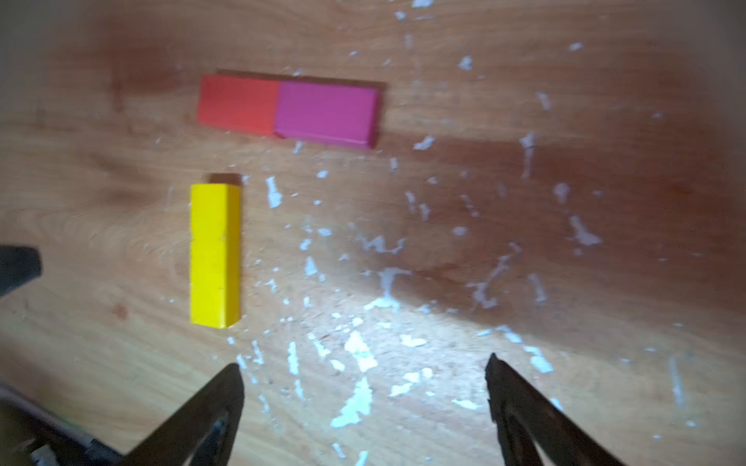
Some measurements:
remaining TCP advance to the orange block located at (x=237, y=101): 120 millimetres
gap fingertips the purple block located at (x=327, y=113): 127 millimetres
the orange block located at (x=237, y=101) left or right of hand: left
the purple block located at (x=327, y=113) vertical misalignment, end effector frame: up 75 millimetres
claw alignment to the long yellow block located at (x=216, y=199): left 102 millimetres and up 25 millimetres
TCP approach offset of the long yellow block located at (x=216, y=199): 102 millimetres
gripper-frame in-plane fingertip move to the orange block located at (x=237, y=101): left 84 millimetres and up 81 millimetres
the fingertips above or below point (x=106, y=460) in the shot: above
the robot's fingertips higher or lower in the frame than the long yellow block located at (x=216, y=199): lower
